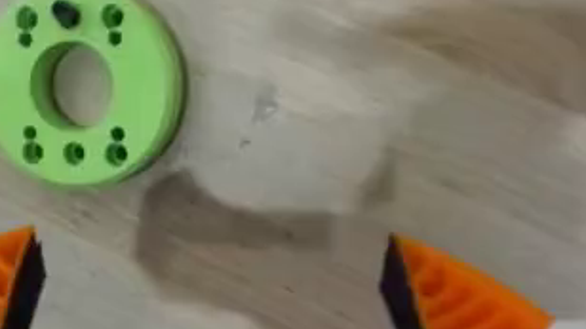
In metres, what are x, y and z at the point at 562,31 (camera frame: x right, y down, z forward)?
(0.101, -0.051, 0.286)

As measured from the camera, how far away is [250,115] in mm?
302

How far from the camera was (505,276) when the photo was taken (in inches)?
11.82

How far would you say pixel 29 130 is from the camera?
296mm

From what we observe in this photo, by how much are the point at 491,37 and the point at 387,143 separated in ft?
0.19

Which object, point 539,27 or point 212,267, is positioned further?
point 212,267

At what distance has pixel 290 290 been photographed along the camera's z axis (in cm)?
31.0

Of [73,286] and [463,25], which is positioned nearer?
[463,25]

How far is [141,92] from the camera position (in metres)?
0.29

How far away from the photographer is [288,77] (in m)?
0.30

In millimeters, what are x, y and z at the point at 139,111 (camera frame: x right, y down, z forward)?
(-64, -22, 287)

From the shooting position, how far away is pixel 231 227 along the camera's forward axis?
0.31m

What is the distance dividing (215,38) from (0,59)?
0.308ft

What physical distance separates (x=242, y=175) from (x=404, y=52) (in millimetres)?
84

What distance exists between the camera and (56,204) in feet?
1.04

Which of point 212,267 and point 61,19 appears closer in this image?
point 61,19

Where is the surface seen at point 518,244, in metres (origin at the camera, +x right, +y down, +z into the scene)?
(0.090, 0.033, 0.298)

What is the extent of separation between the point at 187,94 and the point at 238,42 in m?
0.03

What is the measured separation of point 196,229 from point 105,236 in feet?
0.14

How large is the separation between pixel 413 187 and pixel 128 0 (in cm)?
14.1

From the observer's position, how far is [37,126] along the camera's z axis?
29.1 cm
